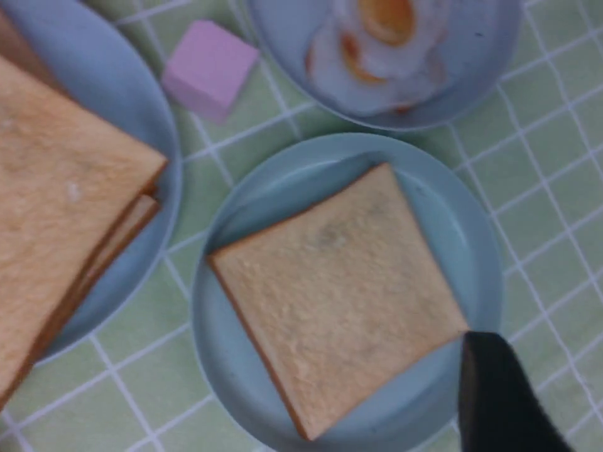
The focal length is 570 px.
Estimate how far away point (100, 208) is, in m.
0.239
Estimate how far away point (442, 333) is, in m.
0.332
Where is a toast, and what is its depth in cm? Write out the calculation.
Location: (331, 280)
Endpoints: (256, 349), (433, 256)
Size in the image = sqrt((433 - 256)^2 + (349 - 256)^2) = 200 px
Actual size ≈ 11.4 cm
Depth = focal length * actual size / size in the image = 570 * 11.4 / 200 = 32.5 cm
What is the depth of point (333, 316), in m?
0.307
